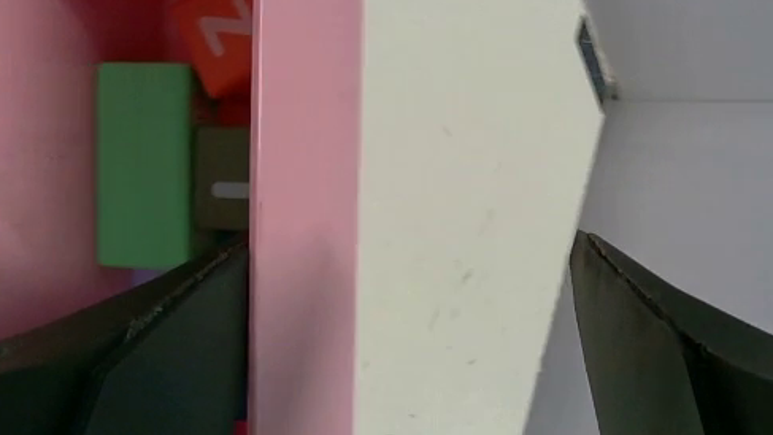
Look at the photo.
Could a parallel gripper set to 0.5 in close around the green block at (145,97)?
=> nope
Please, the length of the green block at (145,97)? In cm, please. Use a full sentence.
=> Measured end to end, the green block at (145,97) is approximately 5 cm.
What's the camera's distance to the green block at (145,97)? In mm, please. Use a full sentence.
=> In camera coordinates, the green block at (145,97) has a depth of 165 mm.
